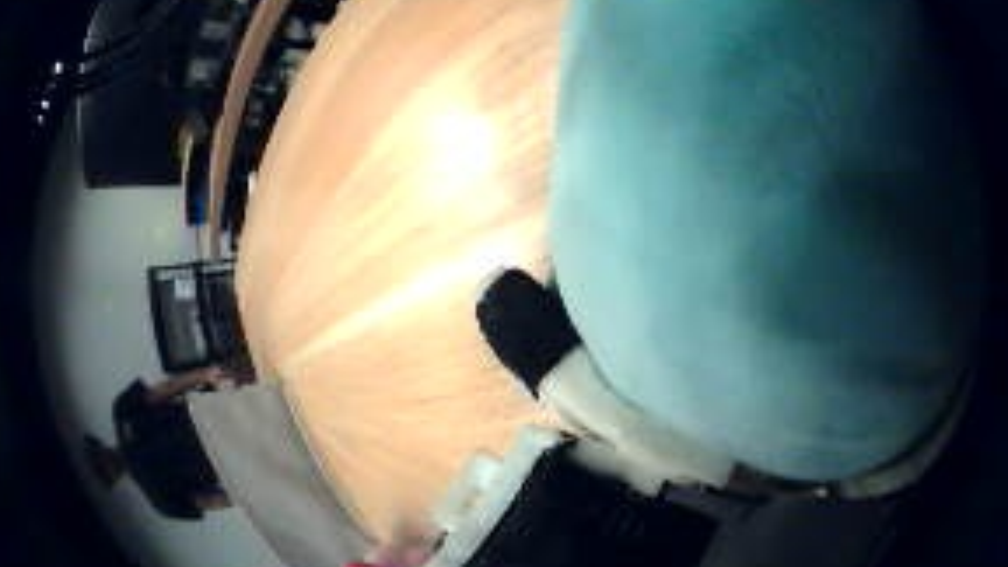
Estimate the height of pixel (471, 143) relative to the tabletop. Relative to the tabletop, the height of pixel (471, 143) is 0 mm.
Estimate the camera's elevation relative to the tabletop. The camera is 82 mm above the tabletop.
